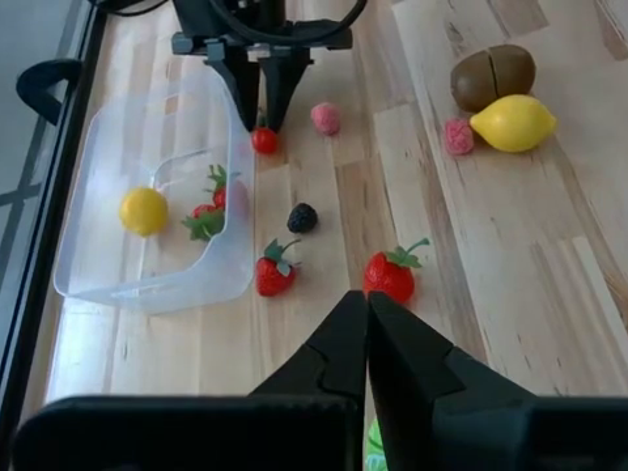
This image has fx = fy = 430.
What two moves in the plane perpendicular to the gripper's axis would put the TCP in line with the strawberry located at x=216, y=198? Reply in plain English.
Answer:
The in-plane displacement from the gripper axis to the strawberry located at x=216, y=198 amounts to 12.2 cm left and 4.4 cm down.
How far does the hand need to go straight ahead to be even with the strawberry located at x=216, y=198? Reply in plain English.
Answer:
The approach depth from the fingertips to the strawberry located at x=216, y=198 is about 29.1 cm.
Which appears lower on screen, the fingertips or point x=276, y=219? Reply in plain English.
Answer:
In the image, the fingertips appear lower than point x=276, y=219.
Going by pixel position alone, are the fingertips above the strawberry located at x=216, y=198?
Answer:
No.
